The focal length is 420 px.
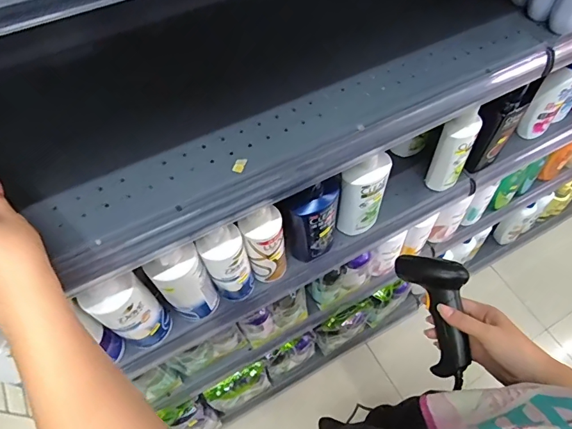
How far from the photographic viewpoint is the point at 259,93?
1092mm

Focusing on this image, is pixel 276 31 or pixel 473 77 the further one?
pixel 276 31

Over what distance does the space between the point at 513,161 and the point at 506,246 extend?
0.679 meters

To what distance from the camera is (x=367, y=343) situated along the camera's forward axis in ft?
4.723

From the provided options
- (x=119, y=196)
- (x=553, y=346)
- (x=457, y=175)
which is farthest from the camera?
(x=553, y=346)

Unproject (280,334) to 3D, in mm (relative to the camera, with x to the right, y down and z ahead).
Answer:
(-13, 302, 1059)

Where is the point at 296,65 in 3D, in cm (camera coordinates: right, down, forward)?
(2.6, -36.2, 101.7)

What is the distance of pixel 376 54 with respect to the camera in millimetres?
920

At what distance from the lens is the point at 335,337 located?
1238mm

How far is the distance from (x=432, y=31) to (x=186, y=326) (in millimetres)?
722

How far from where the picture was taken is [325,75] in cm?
100.8

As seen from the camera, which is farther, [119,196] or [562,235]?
[562,235]

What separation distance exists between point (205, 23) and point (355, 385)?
1182 mm

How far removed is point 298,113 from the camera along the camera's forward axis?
0.537 meters

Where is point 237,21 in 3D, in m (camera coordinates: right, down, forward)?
(-0.108, -0.440, 0.966)

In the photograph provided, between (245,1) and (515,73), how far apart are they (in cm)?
60.2

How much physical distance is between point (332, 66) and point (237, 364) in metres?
0.759

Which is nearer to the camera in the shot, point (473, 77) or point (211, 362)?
point (473, 77)

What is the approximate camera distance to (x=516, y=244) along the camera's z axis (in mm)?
1550

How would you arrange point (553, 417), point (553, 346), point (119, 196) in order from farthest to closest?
point (553, 346) > point (119, 196) > point (553, 417)

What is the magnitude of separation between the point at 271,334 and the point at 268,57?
0.677 m

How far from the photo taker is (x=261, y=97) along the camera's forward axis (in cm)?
109.3

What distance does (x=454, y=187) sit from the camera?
2.792 feet
